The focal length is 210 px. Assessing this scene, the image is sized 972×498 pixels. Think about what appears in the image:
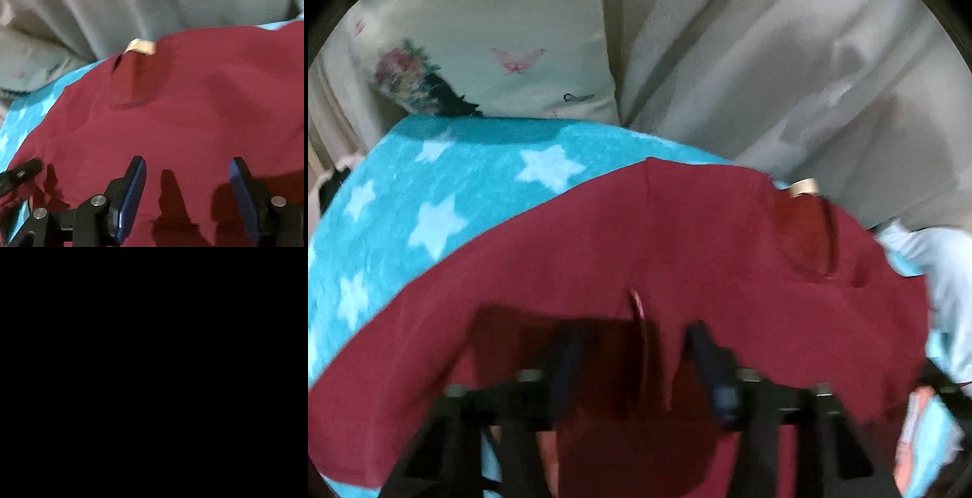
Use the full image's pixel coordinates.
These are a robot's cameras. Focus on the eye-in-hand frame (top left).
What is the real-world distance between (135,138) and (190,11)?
208mm

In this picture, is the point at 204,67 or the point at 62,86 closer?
the point at 204,67

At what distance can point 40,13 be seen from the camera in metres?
0.299

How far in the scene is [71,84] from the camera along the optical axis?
1.145 ft

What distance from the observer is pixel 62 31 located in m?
0.364

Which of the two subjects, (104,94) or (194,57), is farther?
(104,94)

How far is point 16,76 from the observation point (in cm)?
37.9

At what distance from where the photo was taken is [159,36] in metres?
0.341

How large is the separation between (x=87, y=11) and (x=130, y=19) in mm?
79

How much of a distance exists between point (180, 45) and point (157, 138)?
0.128 meters

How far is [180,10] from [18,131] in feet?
1.558

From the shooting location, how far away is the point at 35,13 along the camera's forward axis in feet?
0.987

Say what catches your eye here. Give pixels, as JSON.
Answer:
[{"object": "red shirt", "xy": [207, 110]}]

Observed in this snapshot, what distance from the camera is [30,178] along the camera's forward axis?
210mm

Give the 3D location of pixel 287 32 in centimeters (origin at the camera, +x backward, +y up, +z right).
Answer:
(-17.7, 10.2, 14.9)

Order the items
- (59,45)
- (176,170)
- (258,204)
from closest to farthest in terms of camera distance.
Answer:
(258,204) < (176,170) < (59,45)

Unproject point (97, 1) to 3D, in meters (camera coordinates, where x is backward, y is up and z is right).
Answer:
(-0.282, 0.192, -0.097)

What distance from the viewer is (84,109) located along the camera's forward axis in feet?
1.009
